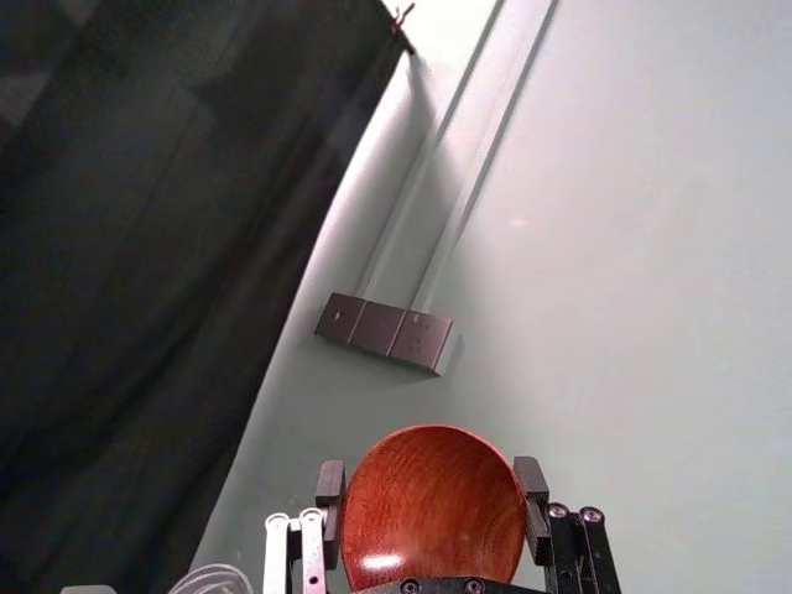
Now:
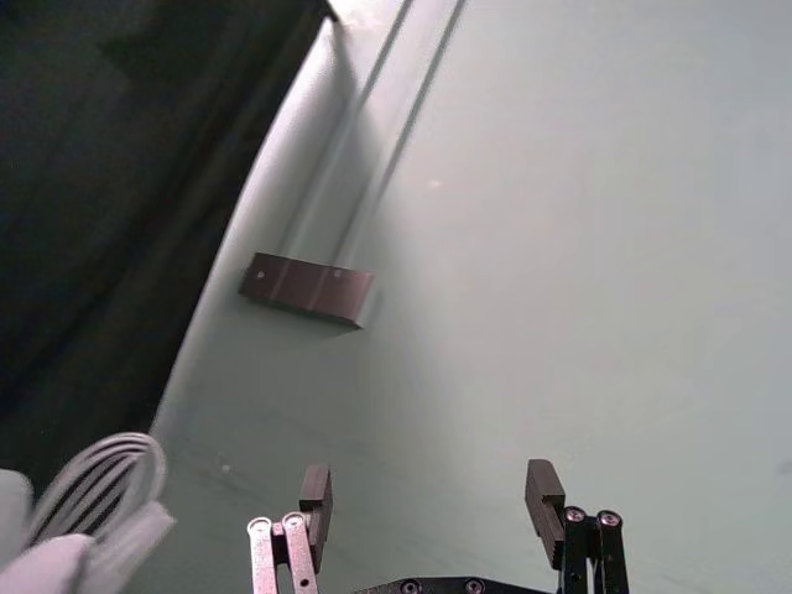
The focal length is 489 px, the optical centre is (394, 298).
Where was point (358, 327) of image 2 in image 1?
[436, 375]
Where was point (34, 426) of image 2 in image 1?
[123, 462]
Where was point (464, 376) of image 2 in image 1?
[552, 436]
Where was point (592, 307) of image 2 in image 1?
[701, 366]
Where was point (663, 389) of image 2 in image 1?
out of view
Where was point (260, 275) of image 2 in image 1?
[337, 316]
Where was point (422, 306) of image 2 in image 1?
[505, 355]
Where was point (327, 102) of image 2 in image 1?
[404, 136]
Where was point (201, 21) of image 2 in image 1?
[283, 65]
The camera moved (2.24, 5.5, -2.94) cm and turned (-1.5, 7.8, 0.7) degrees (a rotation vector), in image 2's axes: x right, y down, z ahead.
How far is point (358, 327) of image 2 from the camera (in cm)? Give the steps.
Match in image 1: (436, 375)
Lens distortion: small
With the camera's turn undone = (436, 375) rotated by (1.5, -7.8, -0.7) degrees = (370, 362)
Disparity in y = 362 - 327 = 35 px
Pixels from centre = 362 - 298 = 64 px
Depth = (focal length * move down - pixels from centre * move ahead) / disparity = (489 * 5.5 - 64 * (-2.94)) / 35 = (2689.5 - (-188.16)) / 35 = 2877.66 / 35 = 82.2 cm
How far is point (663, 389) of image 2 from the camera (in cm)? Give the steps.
Match in image 1: out of view, so can't triangulate
Depth by eye ~ 63.4 cm
